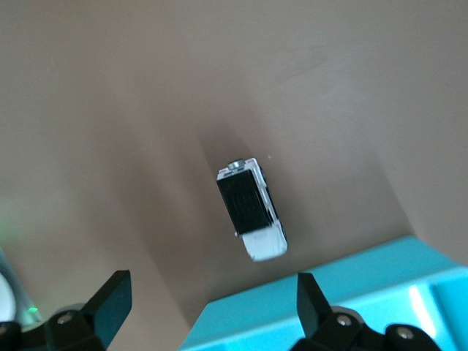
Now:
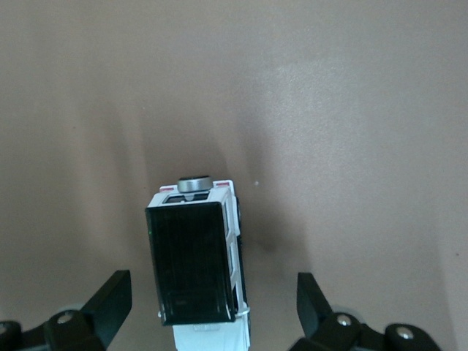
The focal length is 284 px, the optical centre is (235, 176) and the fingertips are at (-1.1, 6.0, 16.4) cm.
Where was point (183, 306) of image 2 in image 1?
[245, 224]
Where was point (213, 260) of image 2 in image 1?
[253, 197]
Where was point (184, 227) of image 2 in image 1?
[237, 184]
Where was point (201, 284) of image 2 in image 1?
[251, 211]
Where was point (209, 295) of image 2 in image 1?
[256, 216]
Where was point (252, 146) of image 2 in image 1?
[262, 137]
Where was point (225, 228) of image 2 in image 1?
[256, 181]
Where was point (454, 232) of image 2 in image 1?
[388, 154]
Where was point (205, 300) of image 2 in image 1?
[254, 219]
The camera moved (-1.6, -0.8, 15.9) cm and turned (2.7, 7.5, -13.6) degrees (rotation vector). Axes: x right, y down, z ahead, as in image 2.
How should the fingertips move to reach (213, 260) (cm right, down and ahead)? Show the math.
In image 1: (253, 197)
Lens distortion: small
Without the rotation = (253, 197) rotated by (-2.7, -7.5, 13.6) degrees = (209, 210)
Disparity in y = 210 - 260 = -50 px
Pixels from centre = 210 - 176 = 34 px
Depth = (focal length * move down - pixels from centre * move ahead) / disparity = (284 * (-0.8) - 34 * 15.9) / (-50) = (-227.2 - 540.6) / (-50) = -767.8 / (-50) = 15.4 cm
Right of the camera = (x - centre x) * depth / focal length = (213 - 235) * 15.4 / 284 = -1.2 cm
Down from the camera = (y - centre y) * depth / focal length = (260 - 176) * 15.4 / 284 = 4.6 cm
From the fingertips = (right, down, depth) - fingertips = (-1.2, 4.6, 15.4) - (-1.1, 6.0, 16.4) = (-0.1, -1.4, -1.0) cm
Is that point where the fingertips would close? maybe
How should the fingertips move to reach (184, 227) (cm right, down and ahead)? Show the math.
In image 1: (237, 184)
Lens distortion: small
Without the rotation = (237, 184) rotated by (-2.7, -7.5, 13.6) degrees = (196, 193)
Disparity in y = 193 - 227 = -34 px
Pixels from centre = 193 - 176 = 17 px
Depth = (focal length * move down - pixels from centre * move ahead) / disparity = (284 * (-0.8) - 17 * 15.9) / (-34) = (-227.2 - 270.3) / (-34) = -497.5 / (-34) = 14.6 cm
Right of the camera = (x - centre x) * depth / focal length = (184 - 235) * 14.6 / 284 = -2.6 cm
Down from the camera = (y - centre y) * depth / focal length = (227 - 176) * 14.6 / 284 = 2.6 cm
From the fingertips = (right, down, depth) - fingertips = (-2.6, 2.6, 14.6) - (-1.1, 6.0, 16.4) = (-1.5, -3.4, -1.8) cm
Is that point where the fingertips would close? no
